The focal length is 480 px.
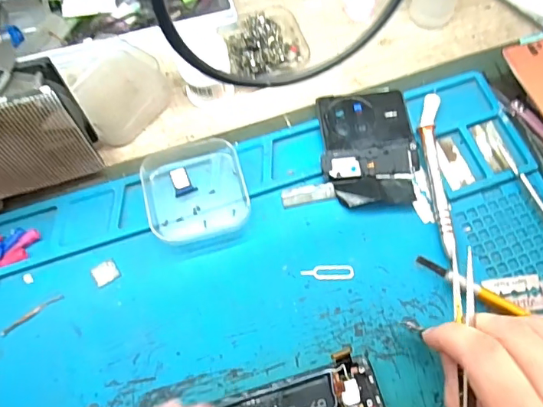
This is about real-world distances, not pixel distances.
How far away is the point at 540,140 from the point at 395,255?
135 mm

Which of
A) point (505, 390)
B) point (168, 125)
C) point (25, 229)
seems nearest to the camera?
point (505, 390)

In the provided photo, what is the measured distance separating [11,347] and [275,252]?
16.2 centimetres

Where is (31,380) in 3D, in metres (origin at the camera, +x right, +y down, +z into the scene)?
(-0.135, 0.100, 0.281)

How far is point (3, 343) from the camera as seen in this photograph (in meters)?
0.289

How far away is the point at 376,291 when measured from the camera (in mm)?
293

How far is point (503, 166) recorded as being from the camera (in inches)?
12.67

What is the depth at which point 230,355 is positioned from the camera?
0.283 m

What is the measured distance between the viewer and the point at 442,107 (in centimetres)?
33.9

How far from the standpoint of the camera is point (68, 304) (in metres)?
0.298

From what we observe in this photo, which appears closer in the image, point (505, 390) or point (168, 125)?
point (505, 390)

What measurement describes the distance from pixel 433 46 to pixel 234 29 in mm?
158

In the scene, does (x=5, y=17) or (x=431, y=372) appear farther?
(x=5, y=17)

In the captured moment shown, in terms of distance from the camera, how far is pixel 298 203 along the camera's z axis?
1.045 ft

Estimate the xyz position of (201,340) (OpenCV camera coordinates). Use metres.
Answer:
(-0.041, 0.081, 0.286)

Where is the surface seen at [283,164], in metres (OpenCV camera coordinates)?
(0.009, -0.026, 0.328)

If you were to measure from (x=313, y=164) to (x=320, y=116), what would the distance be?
0.120 ft

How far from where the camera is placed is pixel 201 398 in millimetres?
275

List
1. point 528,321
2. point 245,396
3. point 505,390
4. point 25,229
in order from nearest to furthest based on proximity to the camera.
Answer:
point 505,390, point 528,321, point 245,396, point 25,229

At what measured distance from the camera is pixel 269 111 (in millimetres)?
353

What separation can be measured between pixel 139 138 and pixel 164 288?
0.372ft

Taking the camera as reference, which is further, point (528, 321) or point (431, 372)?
point (431, 372)

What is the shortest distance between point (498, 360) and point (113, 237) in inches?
9.14
